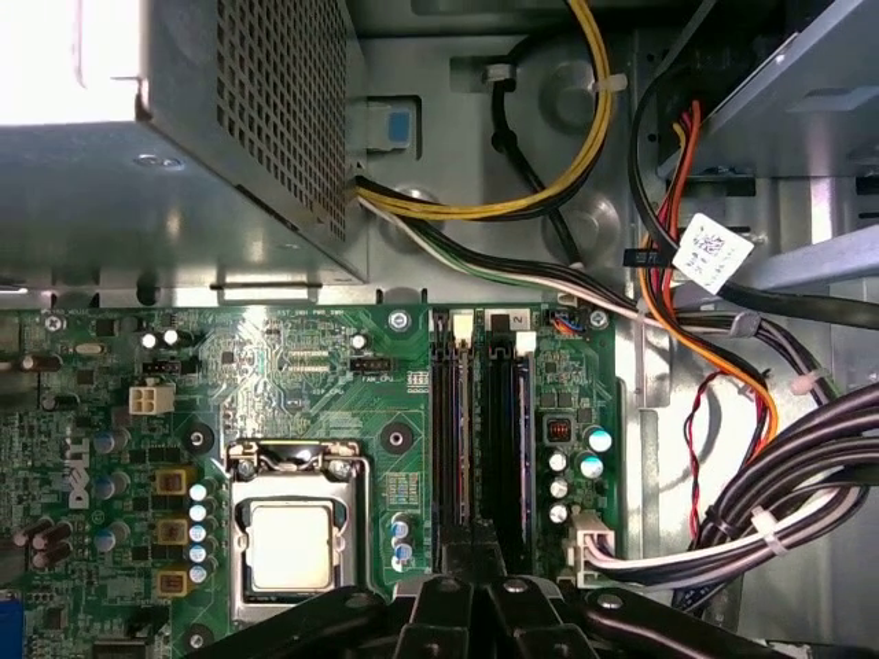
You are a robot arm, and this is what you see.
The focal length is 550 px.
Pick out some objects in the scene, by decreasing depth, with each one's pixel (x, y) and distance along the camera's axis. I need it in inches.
1. green motherboard: [175, 482], 7.7 in
2. silver CPU processor: [300, 530], 7.6 in
3. black cable bundle: [426, 229], 7.6 in
4. black cable bundle: [776, 337], 6.4 in
5. black cable bundle: [827, 448], 5.2 in

